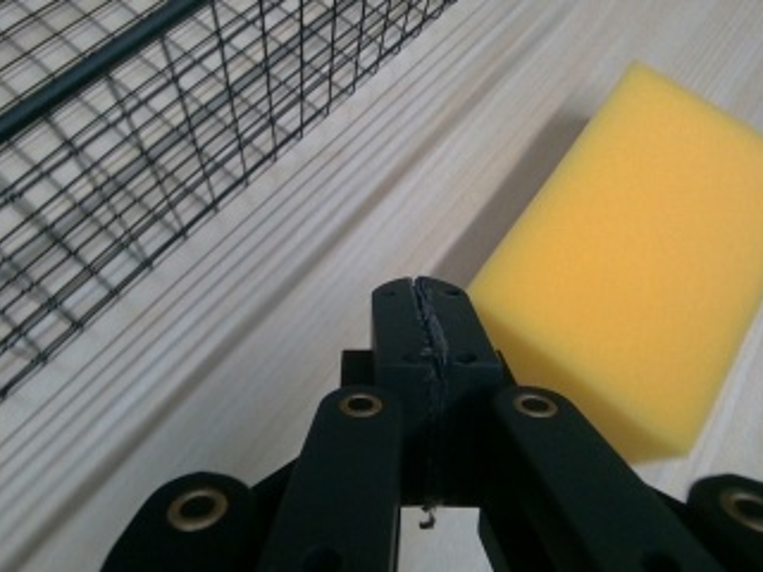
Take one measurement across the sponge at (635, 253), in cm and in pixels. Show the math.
Physical size ~ 6.9 cm
Edges: (542, 187), (746, 332)
Size in the image = sqrt((746 - 542)**2 + (332 - 187)**2) = 250 px
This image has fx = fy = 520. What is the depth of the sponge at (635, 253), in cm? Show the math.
Distance = focal length * physical size / size in the image = 520 * 6.9 / 250 = 14.4 cm
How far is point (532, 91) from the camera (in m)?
0.201
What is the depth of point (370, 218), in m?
0.175
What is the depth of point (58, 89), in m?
0.085
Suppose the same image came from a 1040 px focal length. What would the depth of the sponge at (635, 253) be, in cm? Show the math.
Distance = focal length * physical size / size in the image = 1040 * 6.9 / 250 = 28.7 cm
